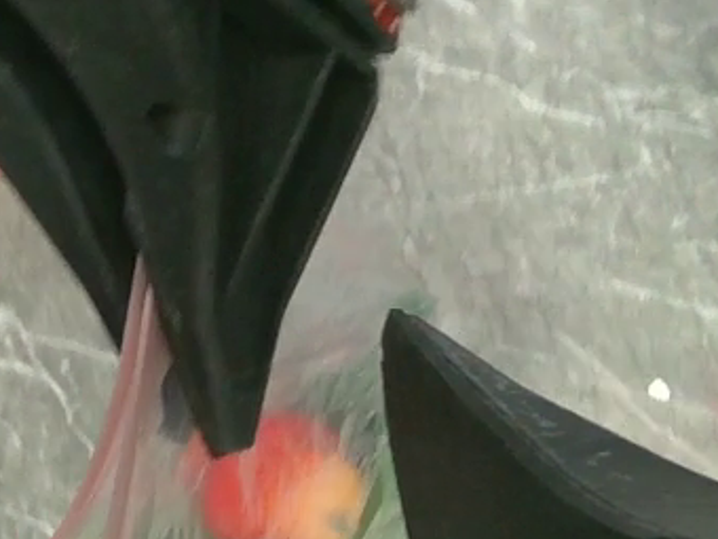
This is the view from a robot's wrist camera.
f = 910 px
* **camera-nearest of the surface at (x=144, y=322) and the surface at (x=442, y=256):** the surface at (x=144, y=322)
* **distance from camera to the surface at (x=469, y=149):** 0.537 m
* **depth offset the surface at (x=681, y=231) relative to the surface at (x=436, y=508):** 0.393 m
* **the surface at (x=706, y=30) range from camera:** 0.552 m
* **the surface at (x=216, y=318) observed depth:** 0.158 m
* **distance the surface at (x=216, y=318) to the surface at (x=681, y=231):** 0.404 m
